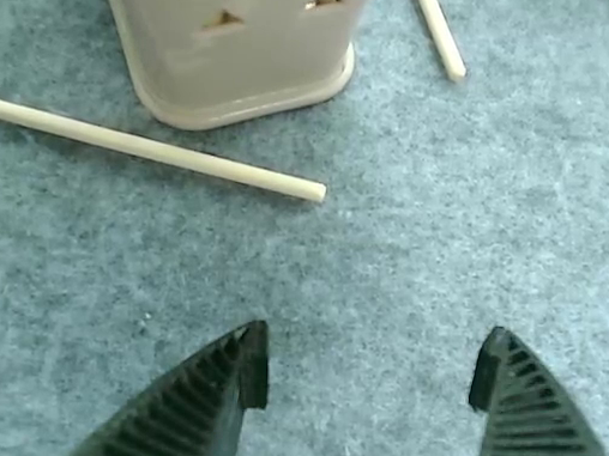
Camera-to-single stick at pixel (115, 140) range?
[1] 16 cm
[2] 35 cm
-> [1] 16 cm
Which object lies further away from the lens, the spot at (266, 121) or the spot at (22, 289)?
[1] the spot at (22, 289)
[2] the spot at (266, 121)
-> [2] the spot at (266, 121)
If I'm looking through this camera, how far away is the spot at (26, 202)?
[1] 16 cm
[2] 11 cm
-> [1] 16 cm
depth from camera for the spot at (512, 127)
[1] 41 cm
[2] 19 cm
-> [2] 19 cm
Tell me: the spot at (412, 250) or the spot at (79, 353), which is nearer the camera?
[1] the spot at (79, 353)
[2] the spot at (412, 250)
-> [1] the spot at (79, 353)
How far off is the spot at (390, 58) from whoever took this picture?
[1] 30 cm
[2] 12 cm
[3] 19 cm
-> [3] 19 cm
